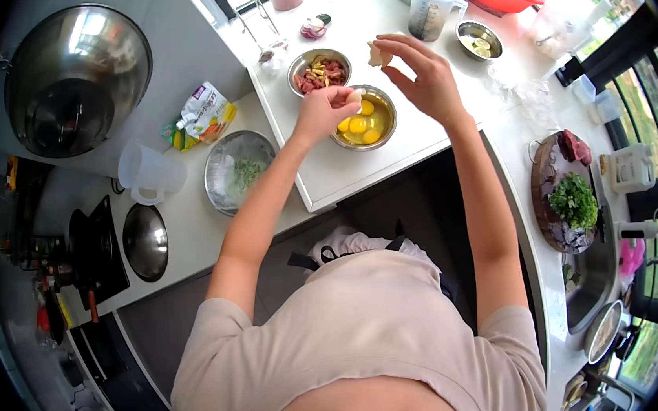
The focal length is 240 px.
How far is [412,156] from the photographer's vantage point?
1.621 ft

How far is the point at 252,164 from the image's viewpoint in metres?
0.604

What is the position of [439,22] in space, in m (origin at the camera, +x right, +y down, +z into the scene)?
(0.266, -0.445, 0.413)

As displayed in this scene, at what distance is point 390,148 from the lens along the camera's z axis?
1.658ft

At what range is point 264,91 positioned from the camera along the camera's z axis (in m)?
0.539

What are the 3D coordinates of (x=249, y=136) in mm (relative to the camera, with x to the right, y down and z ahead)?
(-203, -173, 572)

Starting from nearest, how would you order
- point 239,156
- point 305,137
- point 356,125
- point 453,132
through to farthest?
point 453,132
point 305,137
point 356,125
point 239,156

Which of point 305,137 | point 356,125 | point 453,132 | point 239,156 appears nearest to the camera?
point 453,132

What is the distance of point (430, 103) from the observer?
0.812 feet

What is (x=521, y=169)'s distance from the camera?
452 mm

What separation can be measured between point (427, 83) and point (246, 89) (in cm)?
57.3

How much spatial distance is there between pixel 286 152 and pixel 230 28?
59.3 centimetres

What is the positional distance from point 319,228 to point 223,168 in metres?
0.745

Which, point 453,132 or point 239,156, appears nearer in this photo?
point 453,132

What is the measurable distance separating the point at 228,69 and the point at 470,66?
2.142 feet

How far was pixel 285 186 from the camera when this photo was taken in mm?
363

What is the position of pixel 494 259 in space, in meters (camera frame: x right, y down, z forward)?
(0.230, 0.077, 0.272)

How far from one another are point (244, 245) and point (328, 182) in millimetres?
238

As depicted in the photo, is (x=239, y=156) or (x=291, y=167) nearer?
(x=291, y=167)

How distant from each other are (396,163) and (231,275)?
1.251ft

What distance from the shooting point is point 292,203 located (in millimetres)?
609

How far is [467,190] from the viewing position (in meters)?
0.293

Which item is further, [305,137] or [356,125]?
[356,125]
